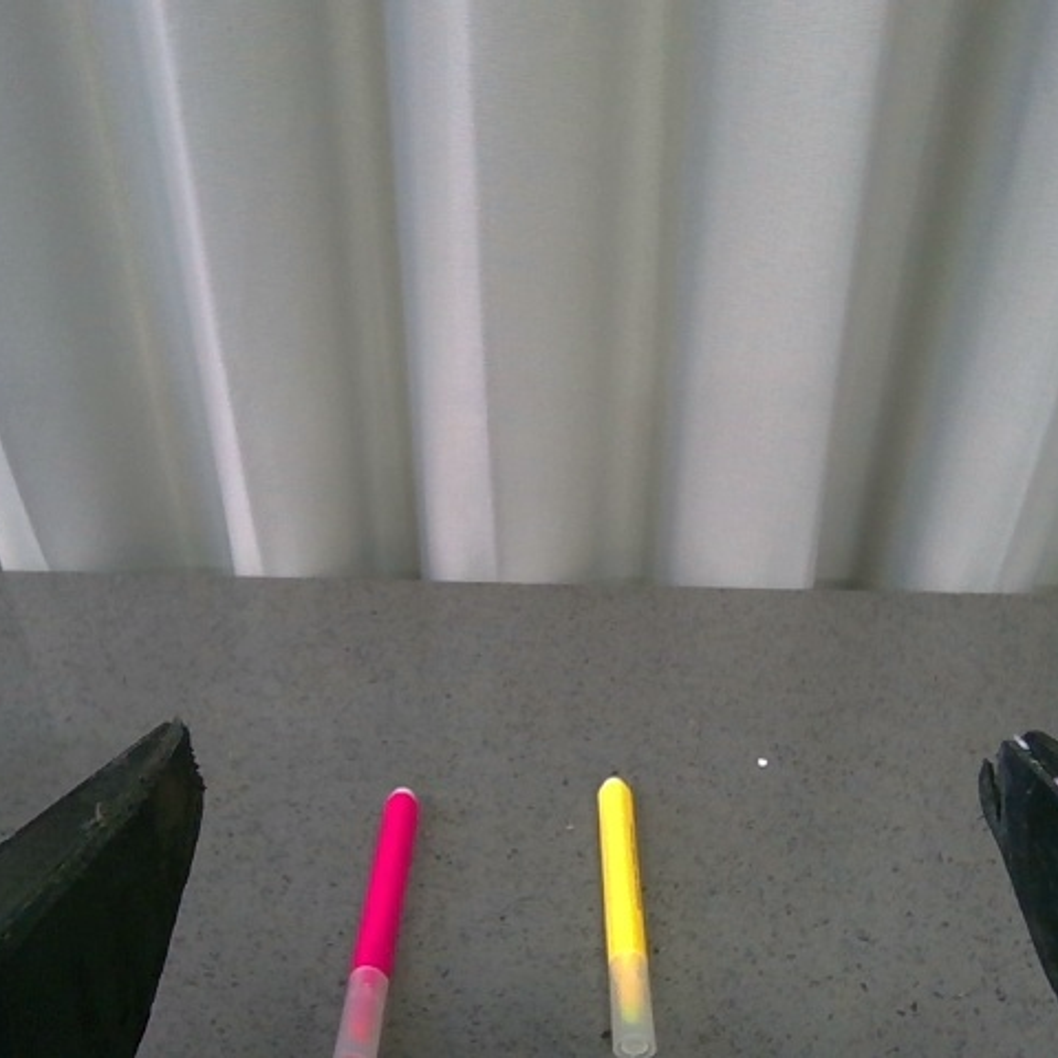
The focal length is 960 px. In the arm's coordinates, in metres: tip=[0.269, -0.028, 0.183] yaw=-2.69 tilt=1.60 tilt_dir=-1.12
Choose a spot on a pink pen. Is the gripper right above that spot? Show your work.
Pink pen: at (366, 990)
Spot straight below the gripper: below the picture
Gap right in the picture ≈ -0.068 m
Gap up in the picture ≈ 0.165 m
Picture right, in the arm's axes = (cos(yaw), sin(yaw)) = (cos(-2.69), sin(-2.69)) = (-0.900, -0.436)
Picture up, in the arm's axes = (-sin(yaw), cos(yaw)) = (0.436, -0.900)
Move = gap right × picture right + gap up × picture up = -0.068 × (-0.900, -0.436) + 0.165 × (0.436, -0.900) = (0.133, -0.119) m
New position = tip + move = (0.269, -0.028) + (0.133, -0.119) = (0.402, -0.147) m
Distance to move = √(0.133² + (-0.119)²) = 0.178 m
Lined up (within 0.02 m)? 0.178 ≥ 0.02, so no
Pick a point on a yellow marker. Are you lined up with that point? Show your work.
Yellow marker: at (633, 1019)
Spot straight below the gripper: below the picture
Gap right in the picture ≈ 0.033 m
Gap up in the picture ≈ 0.154 m
Picture right, in the arm's axes = (cos(yaw), sin(yaw)) = (cos(-2.69), sin(-2.69)) = (-0.900, -0.436)
Picture up, in the arm's axes = (-sin(yaw), cos(yaw)) = (0.436, -0.900)
Move = gap right × picture right + gap up × picture up = 0.033 × (-0.900, -0.436) + 0.154 × (0.436, -0.900) = (0.037, -0.153) m
New position = tip + move = (0.269, -0.028) + (0.037, -0.153) = (0.306, -0.181) m
Distance to move = √(0.037² + (-0.153)²) = 0.157 m
Lined up (within 0.02 m)? 0.157 ≥ 0.02, so no
